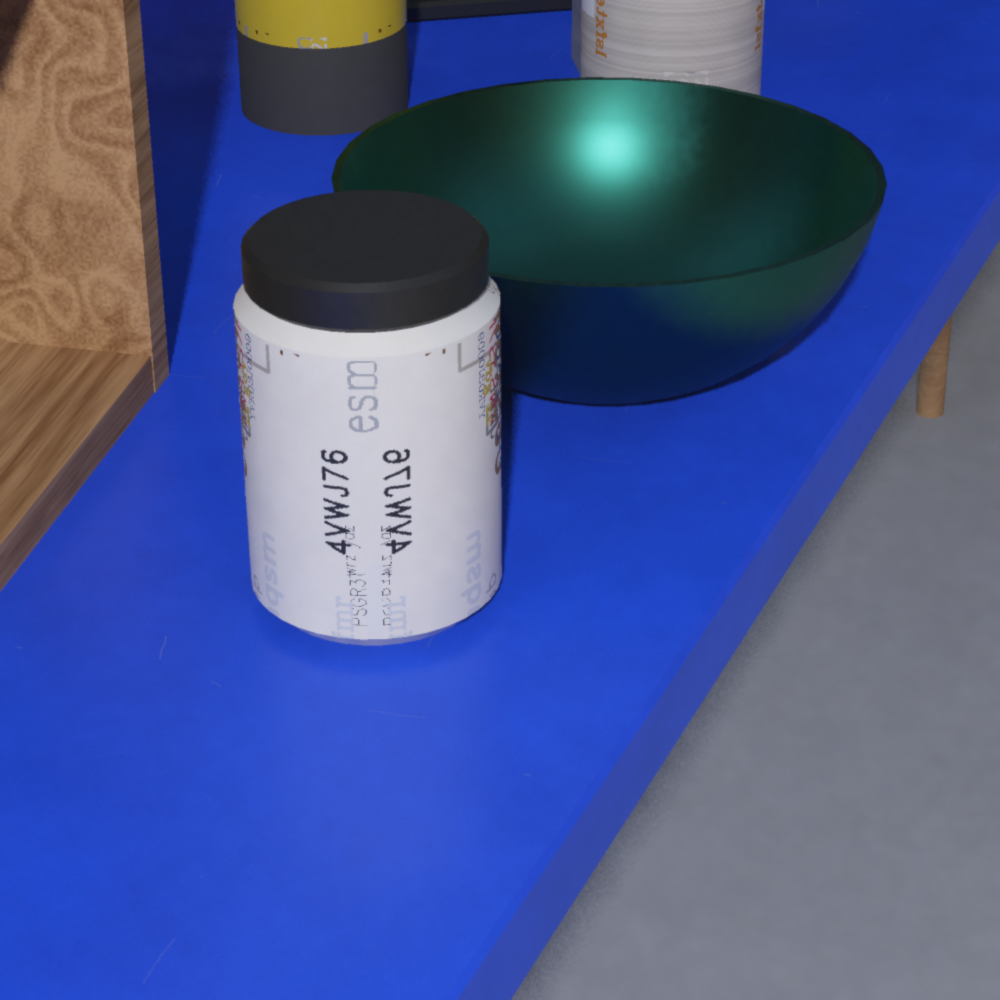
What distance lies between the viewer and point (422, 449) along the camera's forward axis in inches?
27.37

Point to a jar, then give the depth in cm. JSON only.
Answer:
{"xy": [370, 414], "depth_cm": 68.6}

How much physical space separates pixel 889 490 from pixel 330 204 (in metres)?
1.745

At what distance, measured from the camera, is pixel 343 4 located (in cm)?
106.4

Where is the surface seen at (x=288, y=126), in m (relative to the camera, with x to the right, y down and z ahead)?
(-0.093, -0.165, 1.092)

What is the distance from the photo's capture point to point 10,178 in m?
0.846

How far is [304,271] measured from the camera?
2.227 feet

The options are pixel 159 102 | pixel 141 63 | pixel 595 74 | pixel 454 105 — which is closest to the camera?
pixel 141 63

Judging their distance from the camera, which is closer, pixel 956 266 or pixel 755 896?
pixel 956 266

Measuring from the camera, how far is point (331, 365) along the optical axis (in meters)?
0.679

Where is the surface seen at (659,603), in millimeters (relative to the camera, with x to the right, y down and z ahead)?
(48, 31, 750)

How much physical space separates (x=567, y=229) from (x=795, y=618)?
1298 mm

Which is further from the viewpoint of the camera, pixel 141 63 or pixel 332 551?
pixel 141 63

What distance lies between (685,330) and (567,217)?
16.4cm

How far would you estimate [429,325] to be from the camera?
0.684 meters

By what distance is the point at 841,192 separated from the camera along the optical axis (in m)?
0.896

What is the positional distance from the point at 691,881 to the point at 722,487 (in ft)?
3.650

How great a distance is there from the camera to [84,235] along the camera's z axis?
2.789 feet
